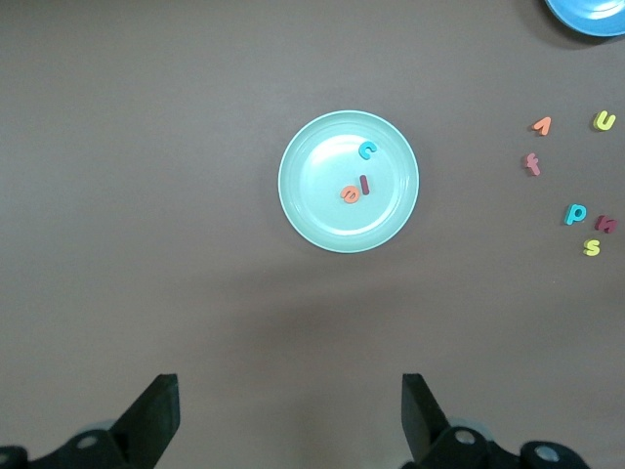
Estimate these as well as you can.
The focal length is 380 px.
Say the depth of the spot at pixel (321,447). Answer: 0.621 meters
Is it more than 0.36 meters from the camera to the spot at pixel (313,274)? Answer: yes
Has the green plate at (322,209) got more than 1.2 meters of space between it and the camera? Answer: no
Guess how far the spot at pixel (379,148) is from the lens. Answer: 0.539 meters
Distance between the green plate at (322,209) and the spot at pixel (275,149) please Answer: 0.109 meters
